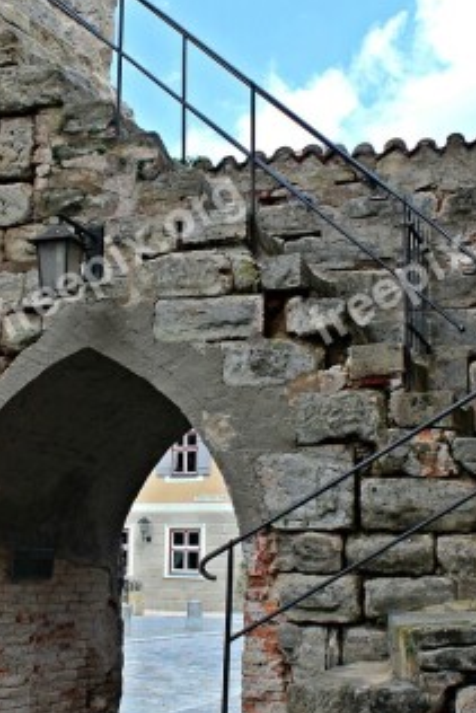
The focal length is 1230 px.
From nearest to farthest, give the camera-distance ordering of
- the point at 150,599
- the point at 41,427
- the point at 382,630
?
the point at 382,630 < the point at 41,427 < the point at 150,599

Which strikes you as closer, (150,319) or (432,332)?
(150,319)

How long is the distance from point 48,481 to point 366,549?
2.53m

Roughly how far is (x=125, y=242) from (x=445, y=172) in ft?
8.76

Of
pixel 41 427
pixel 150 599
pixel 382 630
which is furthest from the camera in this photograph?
pixel 150 599

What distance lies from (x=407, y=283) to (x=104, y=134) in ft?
7.37

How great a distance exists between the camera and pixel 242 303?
6.24 metres

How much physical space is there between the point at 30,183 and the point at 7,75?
642 millimetres

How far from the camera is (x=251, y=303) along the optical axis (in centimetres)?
622

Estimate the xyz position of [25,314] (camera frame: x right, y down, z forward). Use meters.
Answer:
(-1.16, -0.23, 6.70)

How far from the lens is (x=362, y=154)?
842 centimetres

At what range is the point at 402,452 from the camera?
5.77 metres

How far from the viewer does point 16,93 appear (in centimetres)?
691

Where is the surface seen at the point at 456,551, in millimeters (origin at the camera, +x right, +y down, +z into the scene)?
(998, 891, 5691)

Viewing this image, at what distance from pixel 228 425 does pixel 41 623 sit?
7.56ft

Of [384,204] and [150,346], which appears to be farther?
[384,204]

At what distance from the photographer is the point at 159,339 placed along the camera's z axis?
637 cm

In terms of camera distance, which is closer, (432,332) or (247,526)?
(247,526)

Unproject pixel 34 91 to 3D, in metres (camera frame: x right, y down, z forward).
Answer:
(-1.15, -1.50, 6.88)

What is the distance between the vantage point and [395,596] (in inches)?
223

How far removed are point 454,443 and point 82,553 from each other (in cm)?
330

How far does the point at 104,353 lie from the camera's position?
6.49 m

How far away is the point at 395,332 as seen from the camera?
21.9 ft
